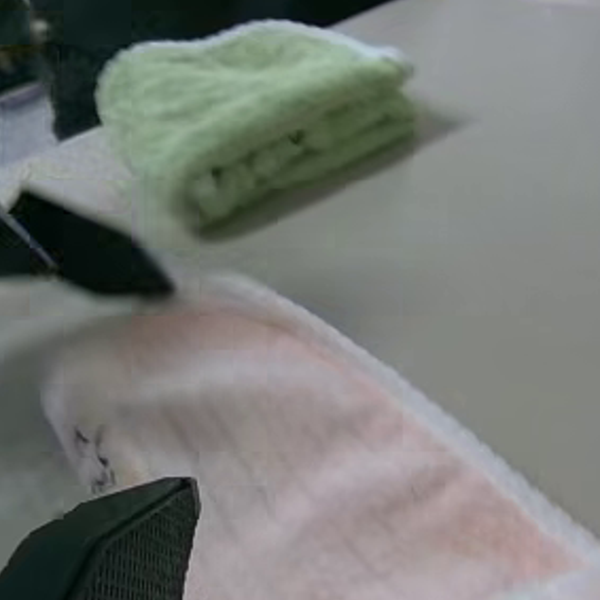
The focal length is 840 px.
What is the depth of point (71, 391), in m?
0.33
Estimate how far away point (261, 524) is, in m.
0.25
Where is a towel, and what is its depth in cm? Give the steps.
Position in the image: (230, 119)
Endpoints: (120, 158), (375, 49)
Span in pixels = sqrt((375 - 120)^2 + (158 - 49)^2) = 277 px
Physical span: about 14.8 cm
Depth = focal length * physical span / span in pixels = 840 * 14.8 / 277 = 44.9 cm
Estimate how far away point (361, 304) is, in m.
0.34
